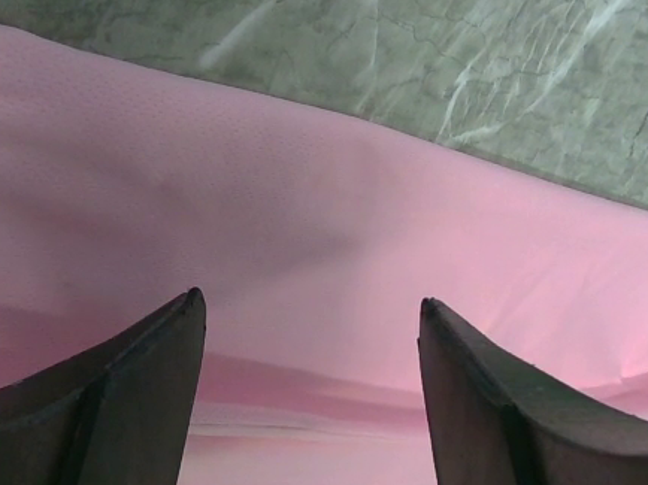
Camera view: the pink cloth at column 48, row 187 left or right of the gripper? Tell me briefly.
Left, I think.
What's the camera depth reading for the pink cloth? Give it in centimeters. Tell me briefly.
Roughly 13.4 centimeters.
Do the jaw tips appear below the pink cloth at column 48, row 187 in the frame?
Yes.
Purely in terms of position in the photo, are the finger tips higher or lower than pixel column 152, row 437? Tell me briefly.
The finger tips are higher in the photo.
